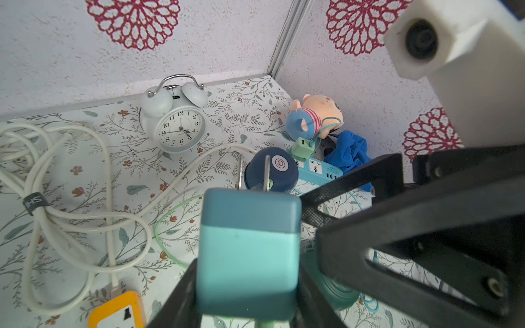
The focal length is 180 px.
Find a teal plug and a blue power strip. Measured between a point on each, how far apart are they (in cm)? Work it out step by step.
Teal plug: at (250, 241), depth ≈ 7.2 cm
Blue power strip: at (320, 170), depth ≈ 43.8 cm
Difference across the image ≈ 17.0 cm
Depth difference = 43.8 - 7.2 = 36.6 cm
Straight-line distance = sqrt(difference across the image^2 + depth difference^2) = sqrt(17.0^2 + 36.6^2) = 40.4 cm
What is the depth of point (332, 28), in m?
0.534
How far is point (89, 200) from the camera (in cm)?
29.1
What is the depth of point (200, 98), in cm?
29.9
